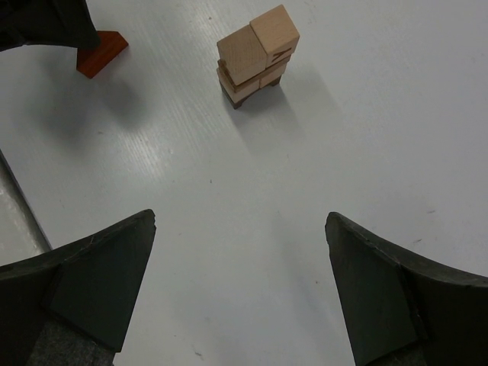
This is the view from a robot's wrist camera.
The camera is separated from the wood block tower located at (255, 53) by 233 millimetres.
The red-brown block is at a depth of 311 millimetres.
The side offset from the fingertips to the wood block tower located at (255, 53) works out to 8 millimetres right.
The off-center distance of the red-brown block from the gripper centerline is 164 millimetres left.
